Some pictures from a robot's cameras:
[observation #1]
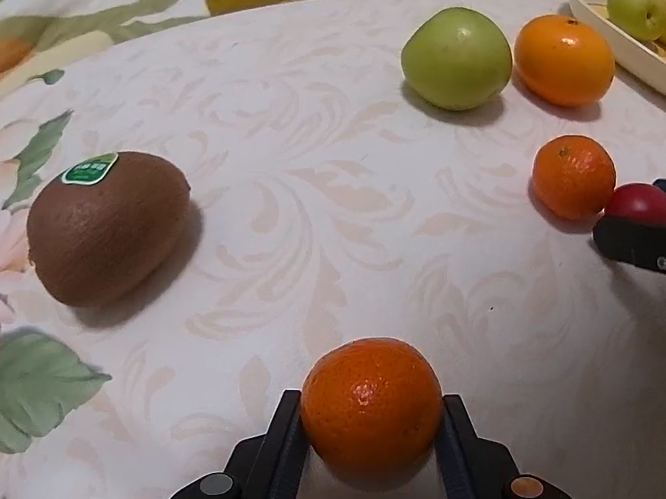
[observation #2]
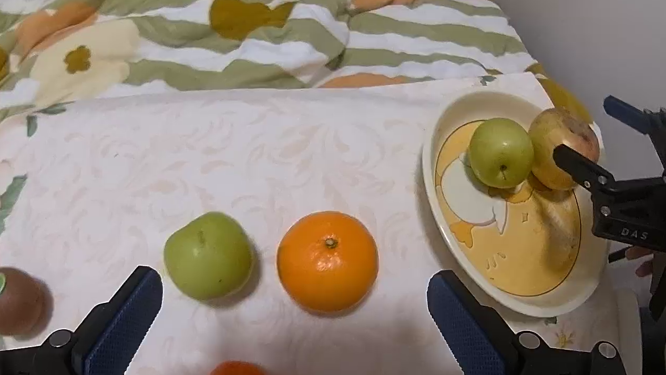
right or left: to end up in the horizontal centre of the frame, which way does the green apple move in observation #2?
Right.
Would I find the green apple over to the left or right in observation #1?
Right.
